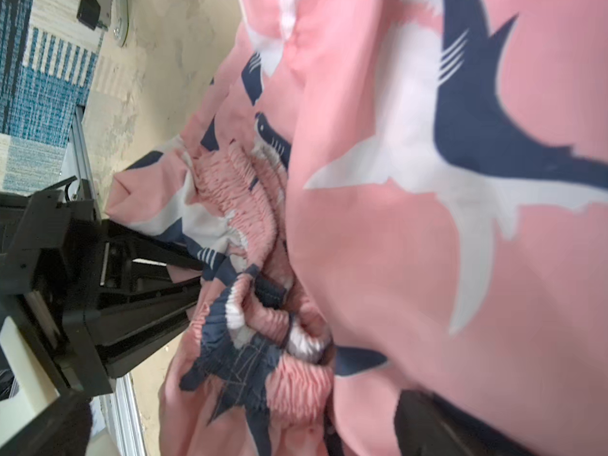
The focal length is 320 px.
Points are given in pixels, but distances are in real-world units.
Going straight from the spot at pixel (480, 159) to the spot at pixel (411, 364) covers 2.3 in.
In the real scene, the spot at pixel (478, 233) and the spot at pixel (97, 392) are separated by 7.1 in, point to point.
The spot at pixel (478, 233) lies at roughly 3.8 in from the camera.
